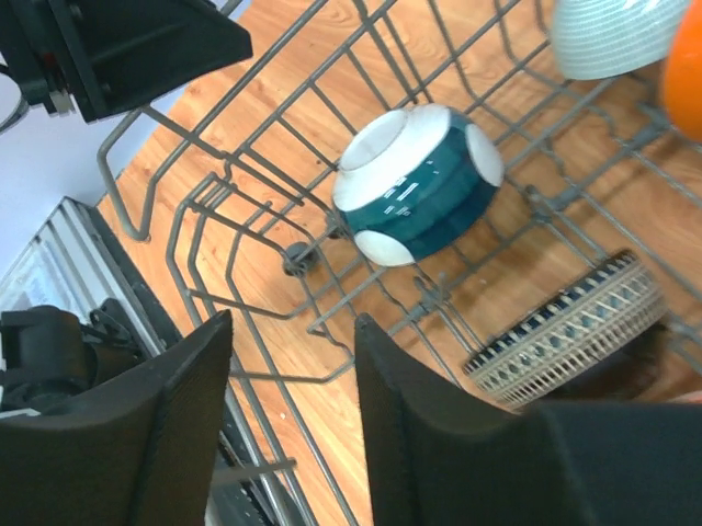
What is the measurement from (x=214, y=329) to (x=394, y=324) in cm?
24.5

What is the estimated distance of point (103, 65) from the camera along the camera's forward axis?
0.183 meters

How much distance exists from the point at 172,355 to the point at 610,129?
1.216 feet

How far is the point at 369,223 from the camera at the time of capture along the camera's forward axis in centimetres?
29.3

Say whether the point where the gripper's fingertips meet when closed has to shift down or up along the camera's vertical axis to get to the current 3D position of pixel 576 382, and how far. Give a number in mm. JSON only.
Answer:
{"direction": "down", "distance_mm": 39}

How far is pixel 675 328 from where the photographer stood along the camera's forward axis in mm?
316

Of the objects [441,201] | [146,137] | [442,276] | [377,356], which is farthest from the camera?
[146,137]

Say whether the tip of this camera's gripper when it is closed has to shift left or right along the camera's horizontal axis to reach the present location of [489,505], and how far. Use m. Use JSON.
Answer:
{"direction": "right", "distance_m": 0.032}

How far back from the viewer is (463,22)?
445 millimetres

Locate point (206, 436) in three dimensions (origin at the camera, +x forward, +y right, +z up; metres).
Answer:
(0.111, -0.035, -0.042)

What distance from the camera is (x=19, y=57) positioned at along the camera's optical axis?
161 millimetres

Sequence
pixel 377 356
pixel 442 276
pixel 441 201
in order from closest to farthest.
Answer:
pixel 377 356, pixel 441 201, pixel 442 276

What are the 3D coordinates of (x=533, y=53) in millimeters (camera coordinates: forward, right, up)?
(391, 147, 170)

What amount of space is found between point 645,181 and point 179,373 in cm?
36.0

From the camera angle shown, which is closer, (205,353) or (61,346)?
(205,353)

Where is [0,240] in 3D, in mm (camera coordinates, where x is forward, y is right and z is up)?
(618, -492, 32)

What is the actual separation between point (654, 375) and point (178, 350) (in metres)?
0.249

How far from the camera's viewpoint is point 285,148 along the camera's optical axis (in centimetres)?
49.6

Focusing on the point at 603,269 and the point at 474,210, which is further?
the point at 474,210

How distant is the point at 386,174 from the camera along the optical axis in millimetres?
281

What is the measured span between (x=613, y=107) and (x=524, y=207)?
0.321 ft

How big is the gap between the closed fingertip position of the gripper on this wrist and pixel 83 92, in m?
0.126

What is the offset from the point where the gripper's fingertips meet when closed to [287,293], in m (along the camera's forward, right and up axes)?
(0.297, -0.042, -0.010)

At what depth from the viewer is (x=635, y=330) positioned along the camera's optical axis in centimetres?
22.7

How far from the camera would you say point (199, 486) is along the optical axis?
0.346 feet

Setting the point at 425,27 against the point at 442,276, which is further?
the point at 425,27

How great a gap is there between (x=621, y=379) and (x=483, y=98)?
0.839 feet
